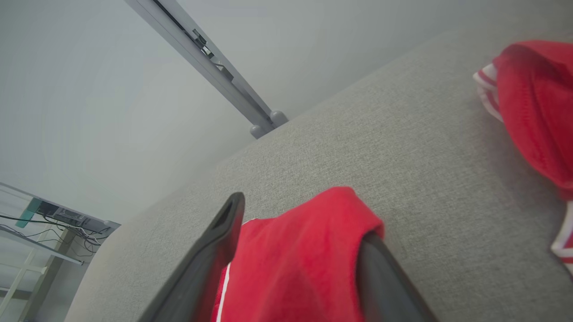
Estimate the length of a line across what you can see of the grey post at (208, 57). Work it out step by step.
Physical size ~ 7.2 cm
Edges: (196, 70), (218, 49)
Size in the image = sqrt((218 - 196)**2 + (70 - 49)**2) = 30 px
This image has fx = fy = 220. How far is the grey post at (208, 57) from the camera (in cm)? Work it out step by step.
Depth = focal length * physical size / size in the image = 220 * 7.2 / 30 = 52.8 cm
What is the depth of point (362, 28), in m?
0.461
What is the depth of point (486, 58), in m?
0.196
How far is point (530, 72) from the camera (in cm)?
12.0
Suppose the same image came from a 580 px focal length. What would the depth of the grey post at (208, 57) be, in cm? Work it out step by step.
Depth = focal length * physical size / size in the image = 580 * 7.2 / 30 = 139.2 cm
